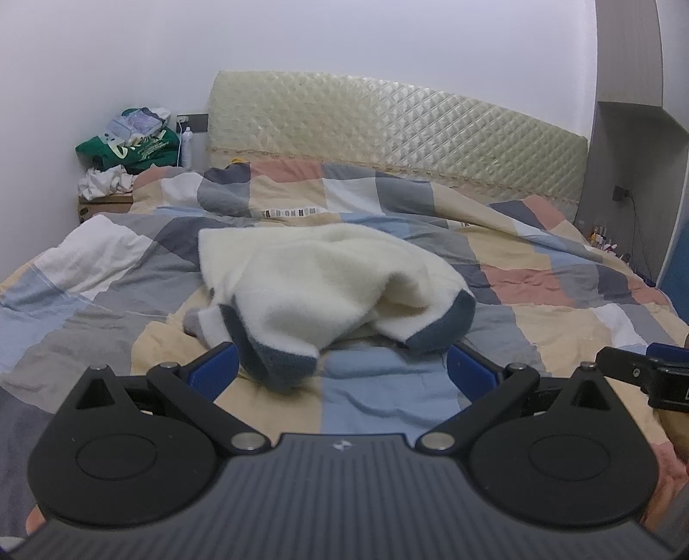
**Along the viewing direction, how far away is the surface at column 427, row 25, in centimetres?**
114.6 cm.

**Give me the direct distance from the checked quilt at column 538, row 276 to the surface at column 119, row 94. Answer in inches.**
72.3 in.

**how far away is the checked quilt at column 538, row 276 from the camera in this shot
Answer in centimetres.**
75.8 cm.

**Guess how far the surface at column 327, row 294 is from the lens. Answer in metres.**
0.386 m.

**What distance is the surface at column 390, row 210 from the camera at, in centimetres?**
96.9 cm.

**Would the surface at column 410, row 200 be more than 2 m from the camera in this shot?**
No.

